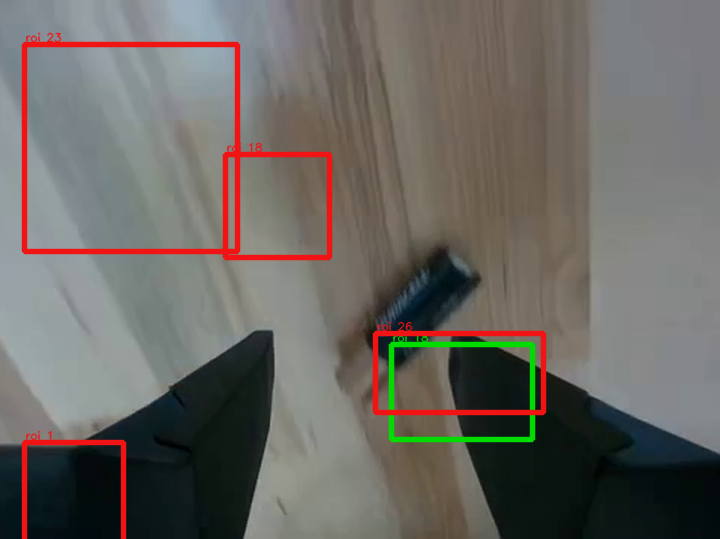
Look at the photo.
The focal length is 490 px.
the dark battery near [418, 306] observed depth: 5.2 in
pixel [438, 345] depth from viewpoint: 5.7 in
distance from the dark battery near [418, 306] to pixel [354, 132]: 1.9 in
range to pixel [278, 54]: 4.2 in
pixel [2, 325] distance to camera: 5.4 in
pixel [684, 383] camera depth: 6.1 in
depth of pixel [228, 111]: 4.4 in
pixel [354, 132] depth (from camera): 4.5 in
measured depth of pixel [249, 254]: 5.1 in
